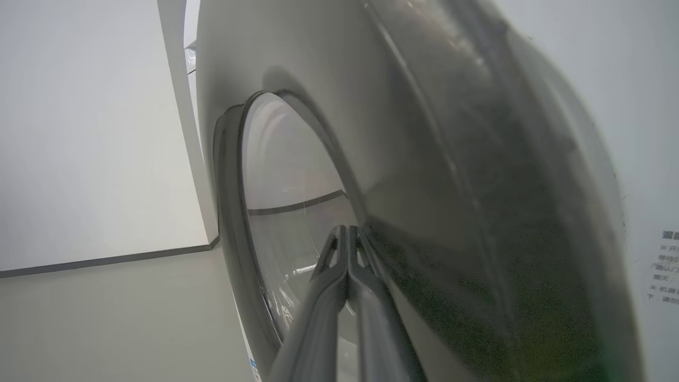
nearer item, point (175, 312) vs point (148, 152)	point (175, 312)
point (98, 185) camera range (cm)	113.6
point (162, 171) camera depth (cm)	116.7
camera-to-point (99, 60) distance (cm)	100.8
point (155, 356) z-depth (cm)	69.0
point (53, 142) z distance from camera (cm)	103.9
